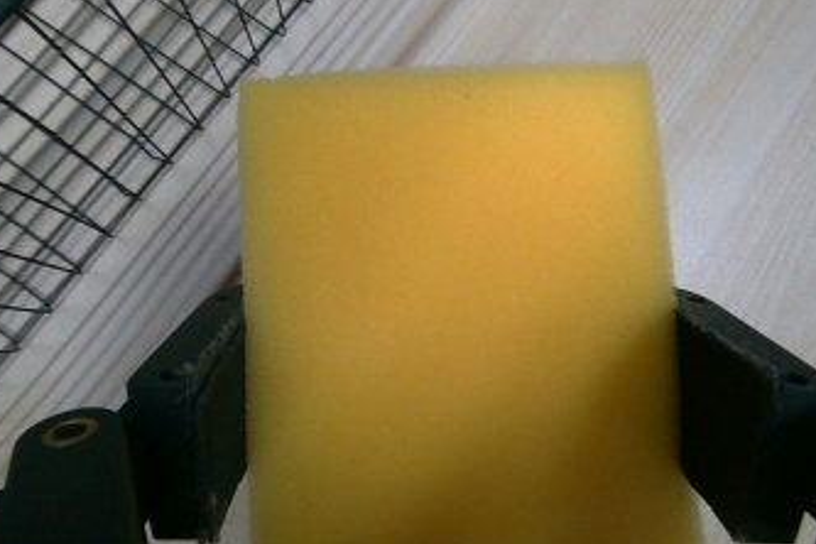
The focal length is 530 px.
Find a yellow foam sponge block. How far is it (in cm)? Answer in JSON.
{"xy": [454, 317], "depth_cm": 7.9}
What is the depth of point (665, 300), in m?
0.082
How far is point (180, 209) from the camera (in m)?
0.155
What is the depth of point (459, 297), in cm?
7.9
